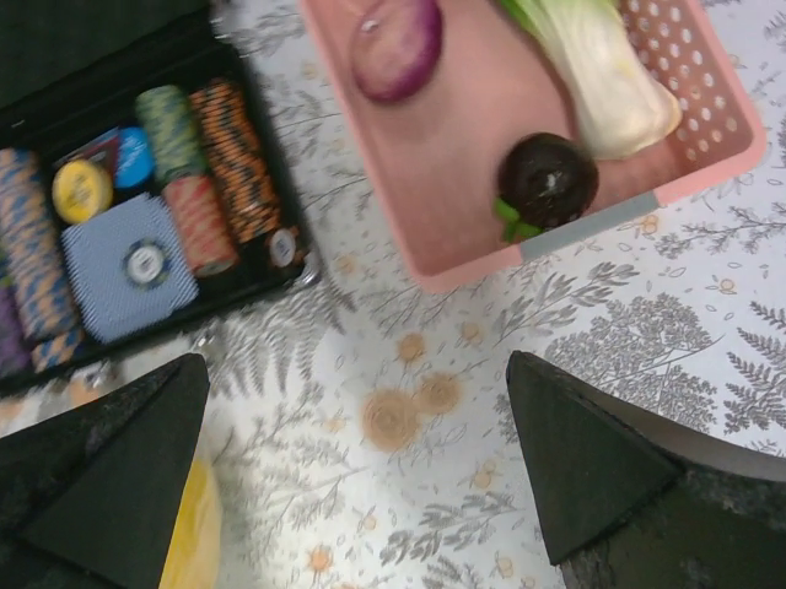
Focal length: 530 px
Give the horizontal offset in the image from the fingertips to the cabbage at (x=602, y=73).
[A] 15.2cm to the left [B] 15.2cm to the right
[B]

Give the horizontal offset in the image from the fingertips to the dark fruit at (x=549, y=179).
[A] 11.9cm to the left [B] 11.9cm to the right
[B]

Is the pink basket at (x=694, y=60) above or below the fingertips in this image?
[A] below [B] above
[B]

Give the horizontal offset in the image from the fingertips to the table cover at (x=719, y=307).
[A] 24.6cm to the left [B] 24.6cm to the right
[B]

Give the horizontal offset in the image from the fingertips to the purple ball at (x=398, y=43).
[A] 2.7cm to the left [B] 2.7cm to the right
[B]

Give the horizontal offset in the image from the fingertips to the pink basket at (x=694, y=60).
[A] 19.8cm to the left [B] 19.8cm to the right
[B]

